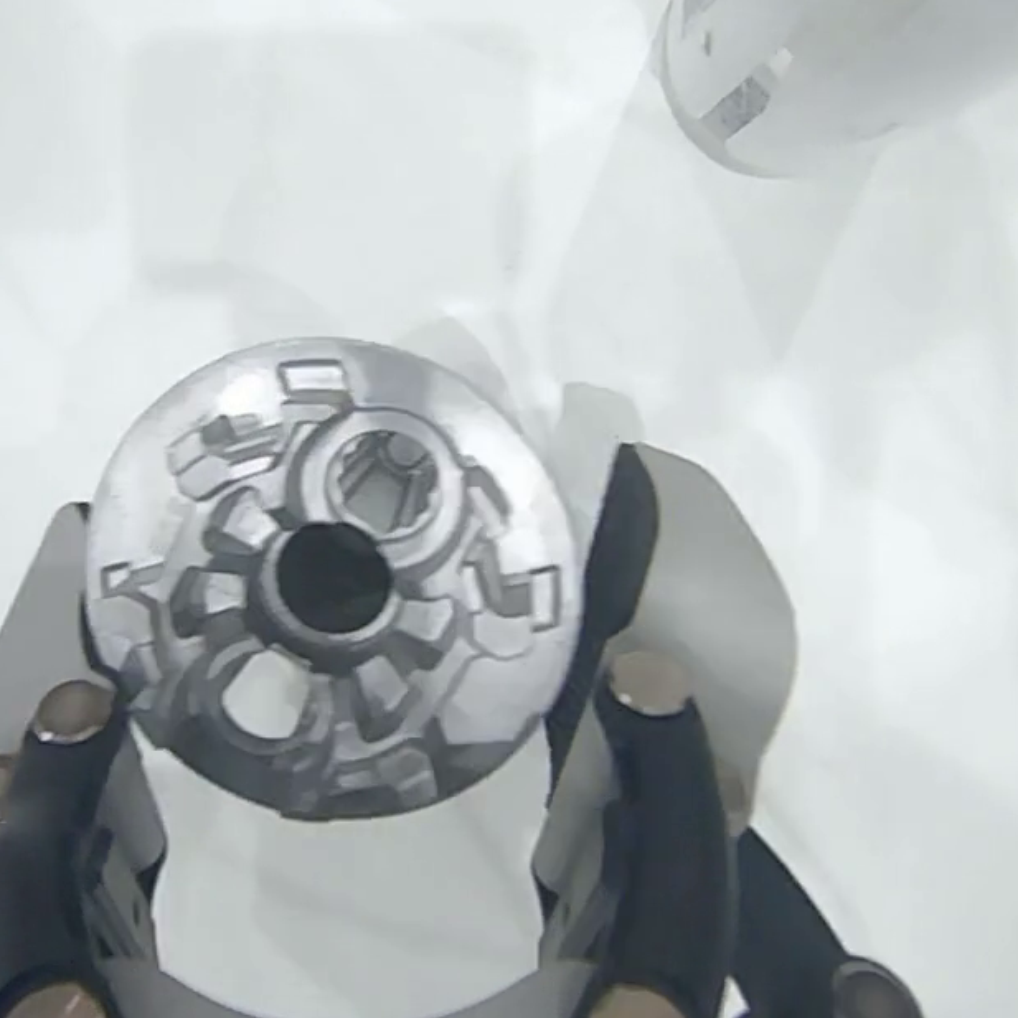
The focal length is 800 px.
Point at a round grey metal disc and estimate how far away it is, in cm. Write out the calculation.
Pixel: (243, 609)
Edges: (86, 578), (579, 578)
Apparent size = 579 − 86 = 493 px
Real size ≈ 5.7 cm
Depth = focal length × real size ÷ apparent size = 800 × 5.7 ÷ 493 = 9.2 cm
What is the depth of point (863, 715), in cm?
13.9
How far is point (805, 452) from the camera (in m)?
0.131
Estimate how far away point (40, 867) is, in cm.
7.0
